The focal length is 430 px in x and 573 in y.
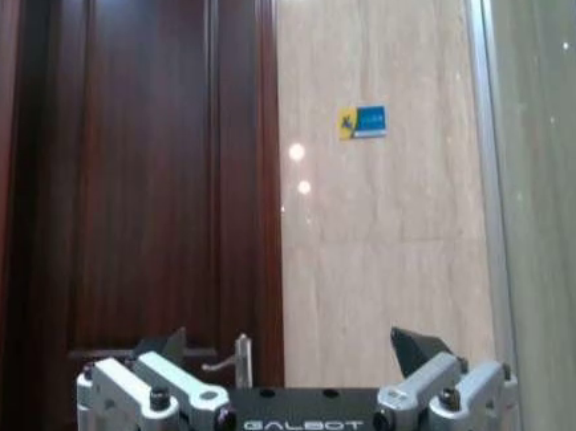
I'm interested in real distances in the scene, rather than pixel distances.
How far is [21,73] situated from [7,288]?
463 millimetres

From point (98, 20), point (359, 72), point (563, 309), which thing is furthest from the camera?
point (98, 20)

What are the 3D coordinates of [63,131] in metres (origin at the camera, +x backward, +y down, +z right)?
(-1.274, -0.192, -0.684)

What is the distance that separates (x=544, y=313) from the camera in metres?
0.88

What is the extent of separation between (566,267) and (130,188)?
3.513ft

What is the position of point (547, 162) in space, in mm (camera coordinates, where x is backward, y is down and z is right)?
(-881, -81, 522)

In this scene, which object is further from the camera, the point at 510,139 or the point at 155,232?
the point at 155,232

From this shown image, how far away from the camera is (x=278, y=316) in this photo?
1.07 metres

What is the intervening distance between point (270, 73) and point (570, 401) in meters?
0.85

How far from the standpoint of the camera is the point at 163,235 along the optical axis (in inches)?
47.98

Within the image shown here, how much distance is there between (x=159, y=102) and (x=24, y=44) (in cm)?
41.5

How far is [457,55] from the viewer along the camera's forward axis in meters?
1.15

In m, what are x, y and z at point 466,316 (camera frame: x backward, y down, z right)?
(-1.075, 0.183, 0.437)

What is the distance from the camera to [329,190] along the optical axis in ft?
3.68

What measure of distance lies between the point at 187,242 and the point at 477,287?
76.3cm

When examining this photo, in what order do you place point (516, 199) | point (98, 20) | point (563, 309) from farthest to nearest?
point (98, 20)
point (516, 199)
point (563, 309)

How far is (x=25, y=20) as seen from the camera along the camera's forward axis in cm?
122.6

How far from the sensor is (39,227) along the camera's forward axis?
1.24 metres

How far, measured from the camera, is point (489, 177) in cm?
107.6

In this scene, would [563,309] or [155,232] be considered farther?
[155,232]

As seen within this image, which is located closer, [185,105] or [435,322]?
[435,322]

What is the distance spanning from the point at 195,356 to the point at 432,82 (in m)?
0.83

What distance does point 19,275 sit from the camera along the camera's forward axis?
117.6 cm
